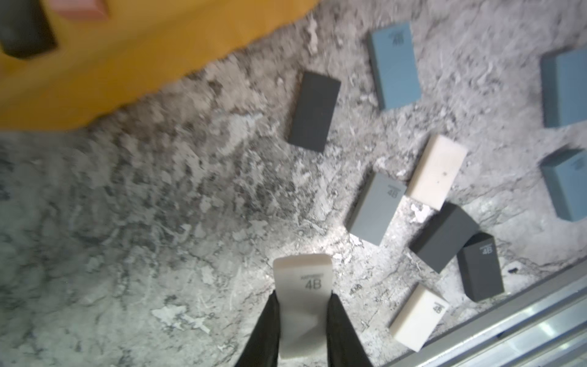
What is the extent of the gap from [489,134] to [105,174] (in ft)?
0.880

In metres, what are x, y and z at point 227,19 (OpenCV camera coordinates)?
(-0.044, -0.096, 0.125)

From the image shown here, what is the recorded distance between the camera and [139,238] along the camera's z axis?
0.146 m

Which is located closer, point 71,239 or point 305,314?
point 305,314

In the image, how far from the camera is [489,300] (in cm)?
16.6

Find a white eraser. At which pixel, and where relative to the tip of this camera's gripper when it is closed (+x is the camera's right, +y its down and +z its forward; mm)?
(302, 283), offset (1, -15, -15)

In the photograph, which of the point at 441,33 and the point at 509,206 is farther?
the point at 509,206

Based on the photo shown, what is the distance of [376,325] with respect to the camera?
0.538 feet

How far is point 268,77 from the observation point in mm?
134

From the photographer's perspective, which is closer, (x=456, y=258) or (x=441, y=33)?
(x=441, y=33)

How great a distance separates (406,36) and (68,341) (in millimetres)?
312

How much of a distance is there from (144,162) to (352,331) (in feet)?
0.504

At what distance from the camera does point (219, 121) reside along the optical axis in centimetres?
13.6

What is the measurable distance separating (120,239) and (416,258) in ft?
0.716

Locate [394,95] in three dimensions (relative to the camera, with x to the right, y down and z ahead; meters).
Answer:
(0.060, -0.055, 0.131)

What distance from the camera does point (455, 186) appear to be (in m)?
0.150

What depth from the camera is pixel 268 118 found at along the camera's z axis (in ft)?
0.452

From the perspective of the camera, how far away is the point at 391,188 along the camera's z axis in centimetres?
13.9
